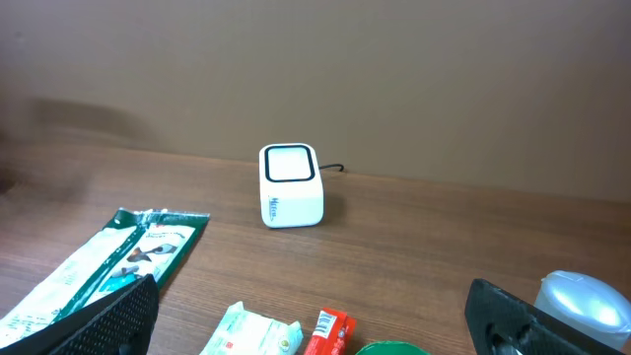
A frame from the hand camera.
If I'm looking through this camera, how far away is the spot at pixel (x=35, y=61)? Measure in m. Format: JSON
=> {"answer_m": 0.72}
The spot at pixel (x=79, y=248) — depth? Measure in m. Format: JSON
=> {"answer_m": 0.41}
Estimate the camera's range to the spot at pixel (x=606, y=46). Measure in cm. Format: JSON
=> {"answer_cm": 46}
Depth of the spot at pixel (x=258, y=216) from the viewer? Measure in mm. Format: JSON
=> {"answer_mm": 492}
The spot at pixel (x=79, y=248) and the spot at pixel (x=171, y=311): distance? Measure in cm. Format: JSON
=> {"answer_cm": 19}
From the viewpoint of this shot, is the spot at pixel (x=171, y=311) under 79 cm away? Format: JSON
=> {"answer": true}
